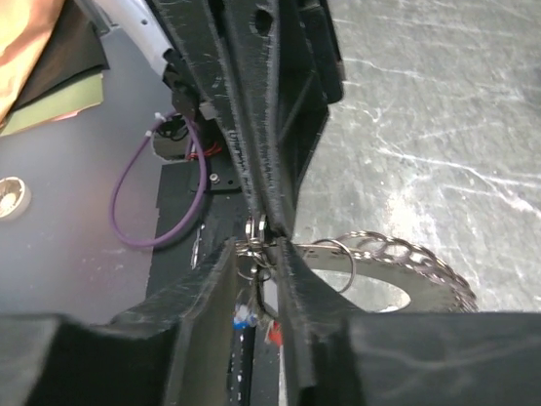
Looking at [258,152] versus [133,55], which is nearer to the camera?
[258,152]

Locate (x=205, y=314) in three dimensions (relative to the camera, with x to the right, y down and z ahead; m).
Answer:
(-0.015, 0.025, 0.087)

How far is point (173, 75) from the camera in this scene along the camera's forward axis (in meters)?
0.40

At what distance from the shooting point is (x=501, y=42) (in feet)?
1.70

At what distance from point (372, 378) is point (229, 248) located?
106 millimetres

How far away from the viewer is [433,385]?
30 mm

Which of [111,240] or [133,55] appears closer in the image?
[111,240]

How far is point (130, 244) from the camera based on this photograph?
46.9cm

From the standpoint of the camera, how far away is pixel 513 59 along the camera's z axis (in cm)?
50.2

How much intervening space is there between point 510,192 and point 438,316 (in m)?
0.46

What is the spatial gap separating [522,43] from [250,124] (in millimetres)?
538

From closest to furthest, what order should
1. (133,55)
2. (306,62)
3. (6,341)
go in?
(6,341) < (306,62) < (133,55)

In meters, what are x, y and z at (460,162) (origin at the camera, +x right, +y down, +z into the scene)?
(0.223, -0.048, 0.448)

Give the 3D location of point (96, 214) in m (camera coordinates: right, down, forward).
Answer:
(-0.229, 0.015, 0.502)

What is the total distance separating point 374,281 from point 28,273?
1.383 ft

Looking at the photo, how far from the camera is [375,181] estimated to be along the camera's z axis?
0.46m

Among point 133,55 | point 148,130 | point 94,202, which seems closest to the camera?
point 94,202

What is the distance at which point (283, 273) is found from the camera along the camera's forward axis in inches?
4.18

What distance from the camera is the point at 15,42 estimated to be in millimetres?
638

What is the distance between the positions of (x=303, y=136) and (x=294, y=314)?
0.381 feet

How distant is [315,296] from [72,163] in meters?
0.56

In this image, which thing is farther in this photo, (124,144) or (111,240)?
(124,144)

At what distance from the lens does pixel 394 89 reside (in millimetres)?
515
